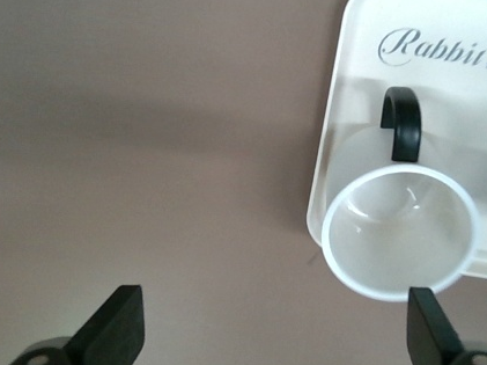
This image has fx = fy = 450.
Q1. Sorting detections by x descending, would the white cup come before or after an object sitting exactly at the image centre?
A1. before

Q2. Turn this photo upside down. Is the white cup then to the left or right of the gripper?
A2. left

Q3. Turn the image a quarter turn counterclockwise. Which of the white cup or the black handle would then be further right?
A3. the white cup

